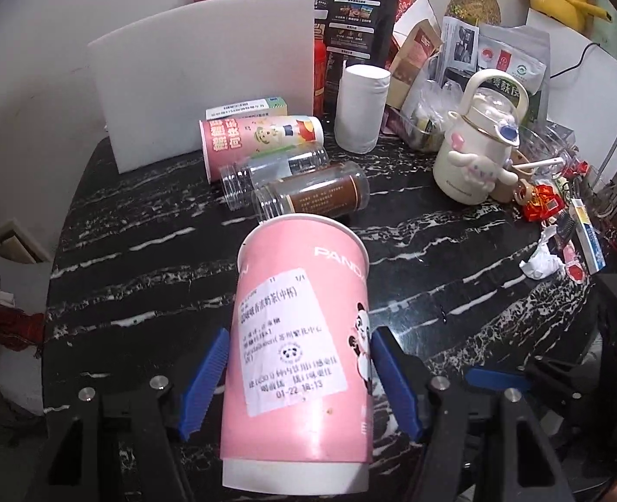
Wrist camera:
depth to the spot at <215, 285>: 26.1 cm
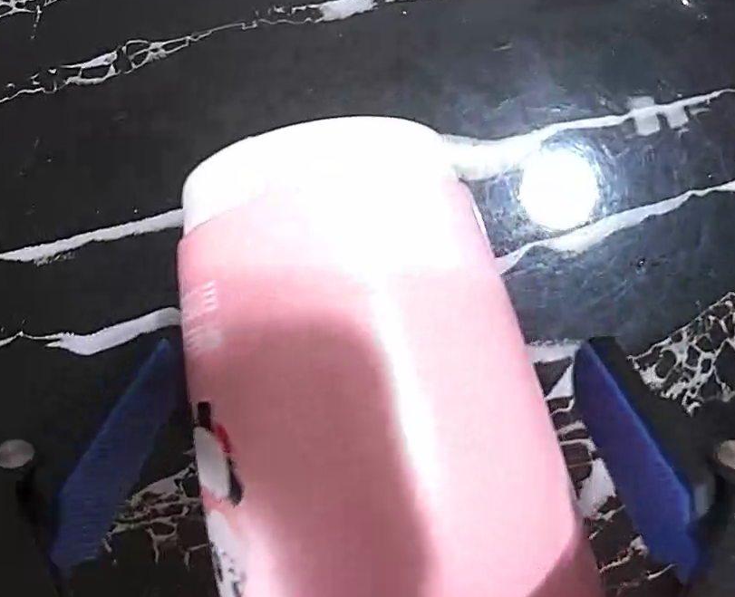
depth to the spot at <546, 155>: 15.4 cm
